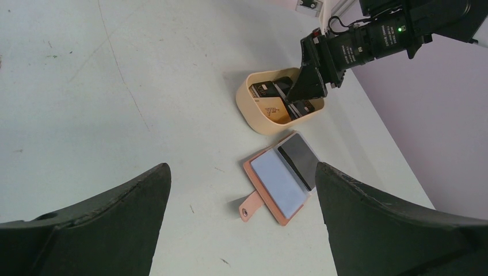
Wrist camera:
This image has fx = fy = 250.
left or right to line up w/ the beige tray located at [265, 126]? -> Right
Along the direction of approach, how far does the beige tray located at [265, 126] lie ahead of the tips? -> 175 millimetres
